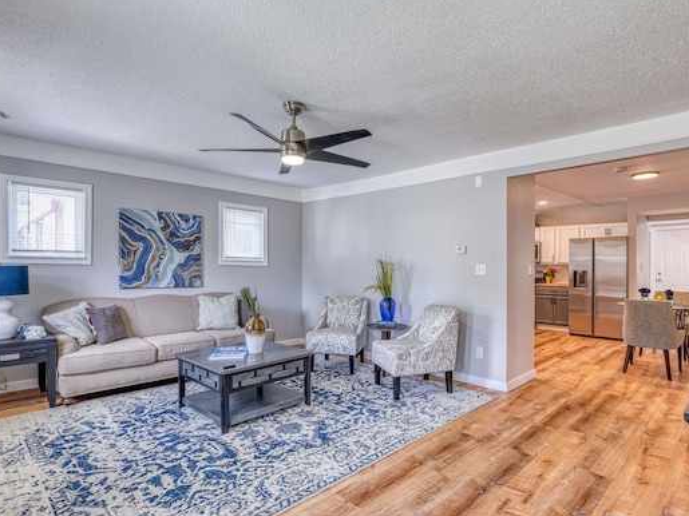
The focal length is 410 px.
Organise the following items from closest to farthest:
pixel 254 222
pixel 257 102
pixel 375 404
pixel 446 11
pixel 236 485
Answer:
pixel 446 11 < pixel 236 485 < pixel 257 102 < pixel 375 404 < pixel 254 222

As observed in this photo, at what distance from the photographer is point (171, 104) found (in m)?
3.21

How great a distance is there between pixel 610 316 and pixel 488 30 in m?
6.29

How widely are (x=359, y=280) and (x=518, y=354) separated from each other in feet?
7.56

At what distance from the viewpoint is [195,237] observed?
17.8 feet

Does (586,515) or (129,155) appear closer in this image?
(586,515)

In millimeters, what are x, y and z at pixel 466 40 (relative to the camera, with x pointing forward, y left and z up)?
(2178, -659, 1168)

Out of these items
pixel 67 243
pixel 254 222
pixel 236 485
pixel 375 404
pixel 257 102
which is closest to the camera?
pixel 236 485

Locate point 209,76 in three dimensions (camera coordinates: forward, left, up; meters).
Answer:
(2.71, 0.86, 1.17)

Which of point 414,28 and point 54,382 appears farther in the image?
point 54,382

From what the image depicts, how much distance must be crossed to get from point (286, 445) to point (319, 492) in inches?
25.0

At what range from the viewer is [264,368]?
3.32 meters

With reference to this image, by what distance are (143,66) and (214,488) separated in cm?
255

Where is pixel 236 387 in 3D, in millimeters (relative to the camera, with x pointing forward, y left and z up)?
(3145, 825, -995)

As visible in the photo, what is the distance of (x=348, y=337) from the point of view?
4.70 metres

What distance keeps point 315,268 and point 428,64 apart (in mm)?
4221

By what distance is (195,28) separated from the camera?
2.18m

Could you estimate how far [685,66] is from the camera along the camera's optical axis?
2.34 meters

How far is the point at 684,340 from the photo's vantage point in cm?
487

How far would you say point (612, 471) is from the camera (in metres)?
2.39

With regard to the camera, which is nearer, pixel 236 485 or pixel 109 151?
pixel 236 485

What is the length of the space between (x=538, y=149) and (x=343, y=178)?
2.57 m

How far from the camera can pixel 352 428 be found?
3.11 meters
